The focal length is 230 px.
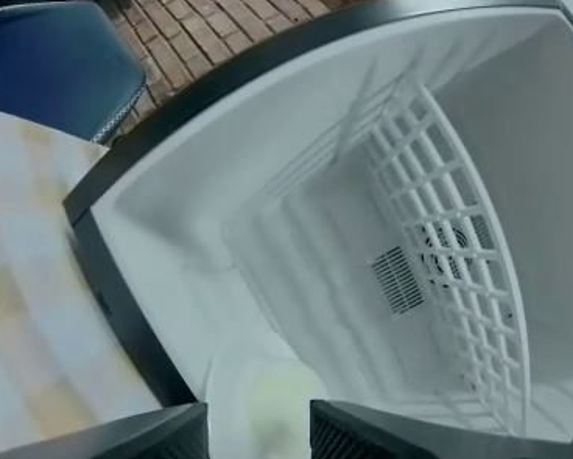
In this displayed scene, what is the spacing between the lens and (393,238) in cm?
30.2

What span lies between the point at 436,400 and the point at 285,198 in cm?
39.3

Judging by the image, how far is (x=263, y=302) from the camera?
0.298 m

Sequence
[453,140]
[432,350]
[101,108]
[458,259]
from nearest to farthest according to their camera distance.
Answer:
[453,140] < [458,259] < [432,350] < [101,108]

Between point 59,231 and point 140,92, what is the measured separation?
390mm

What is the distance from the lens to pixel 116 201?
4.85 inches

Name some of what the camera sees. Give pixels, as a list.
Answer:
- plate (260, 392)

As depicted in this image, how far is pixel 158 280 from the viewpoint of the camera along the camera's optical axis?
5.12 inches

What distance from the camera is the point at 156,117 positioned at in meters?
0.121

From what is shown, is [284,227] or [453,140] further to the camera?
[284,227]

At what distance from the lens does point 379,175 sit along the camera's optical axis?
0.299m

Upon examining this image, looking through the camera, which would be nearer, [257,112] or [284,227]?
[257,112]

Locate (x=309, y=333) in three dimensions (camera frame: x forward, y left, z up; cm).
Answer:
(29.9, -3.3, -14.1)

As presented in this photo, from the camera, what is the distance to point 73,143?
202mm

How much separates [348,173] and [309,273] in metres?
0.138

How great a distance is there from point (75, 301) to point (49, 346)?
0.126 ft

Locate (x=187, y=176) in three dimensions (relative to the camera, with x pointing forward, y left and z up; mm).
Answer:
(151, 64, 37)

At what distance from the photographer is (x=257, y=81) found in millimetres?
120
